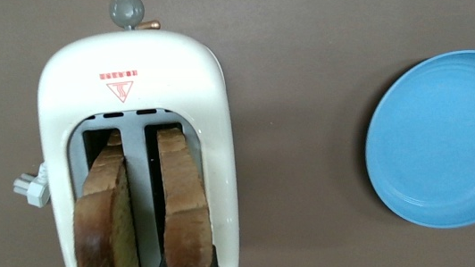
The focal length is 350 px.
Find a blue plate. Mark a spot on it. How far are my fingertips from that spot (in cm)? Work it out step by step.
Where the fingertips would meet: at (191, 264), depth ≈ 16.4 cm
Blue plate: at (430, 137), depth ≈ 39.1 cm
Forward = object depth − fingertip depth = 39.1 − 16.4 = 22.7 cm
Right of the fingertips ≈ 25.9 cm
Down from the fingertips ≈ -5.7 cm
Distance = √(forward² + right² + down²) = √(22.7² + 25.9² + (-5.7)²) = 34.9 cm
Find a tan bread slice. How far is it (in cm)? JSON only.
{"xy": [105, 245], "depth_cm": 17.9}
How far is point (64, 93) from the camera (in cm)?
21.9
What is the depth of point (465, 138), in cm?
39.2
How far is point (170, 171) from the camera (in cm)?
17.4
